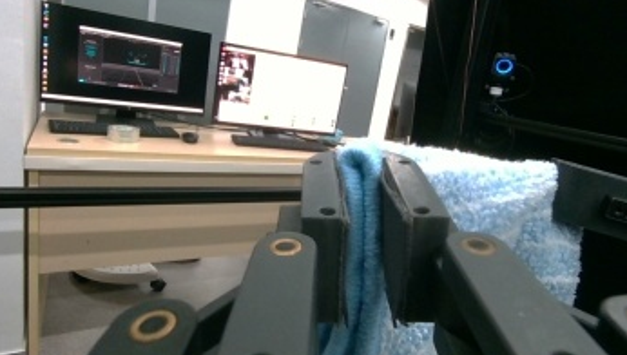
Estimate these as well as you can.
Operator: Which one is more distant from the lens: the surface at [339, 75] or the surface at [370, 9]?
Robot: surface at [370, 9]
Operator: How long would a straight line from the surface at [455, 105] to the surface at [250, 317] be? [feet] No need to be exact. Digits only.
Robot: 5
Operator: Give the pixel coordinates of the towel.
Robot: [491, 209]
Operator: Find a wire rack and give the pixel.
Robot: wire rack not visible
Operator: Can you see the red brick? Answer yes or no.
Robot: no
